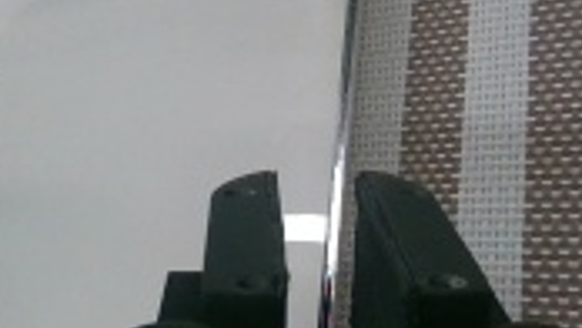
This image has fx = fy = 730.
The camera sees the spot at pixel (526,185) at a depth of 123 mm.
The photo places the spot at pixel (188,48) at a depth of 171 mm.
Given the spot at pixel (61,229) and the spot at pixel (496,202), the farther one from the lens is the spot at pixel (61,229).
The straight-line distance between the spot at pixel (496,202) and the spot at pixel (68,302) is 97 mm.
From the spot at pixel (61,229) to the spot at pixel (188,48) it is 53 mm.
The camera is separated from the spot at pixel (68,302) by 163 mm.
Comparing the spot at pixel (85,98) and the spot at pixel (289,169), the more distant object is the spot at pixel (85,98).
